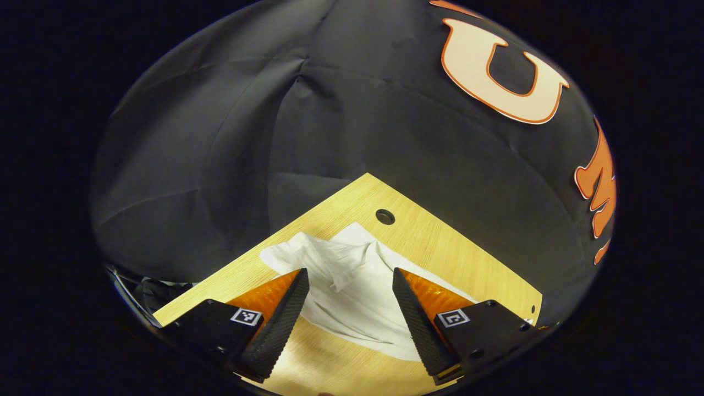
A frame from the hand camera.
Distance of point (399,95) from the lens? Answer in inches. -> Roughly 8.7 in from the viewpoint.
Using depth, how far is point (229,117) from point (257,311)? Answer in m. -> Straight line: 0.417 m.
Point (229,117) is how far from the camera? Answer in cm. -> Point (229,117) sits about 28.0 cm away.
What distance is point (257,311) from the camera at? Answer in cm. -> It's roughly 6.9 cm from the lens.
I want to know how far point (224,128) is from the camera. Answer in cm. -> Looks like 29.1 cm.
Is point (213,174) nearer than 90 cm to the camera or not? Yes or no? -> Yes
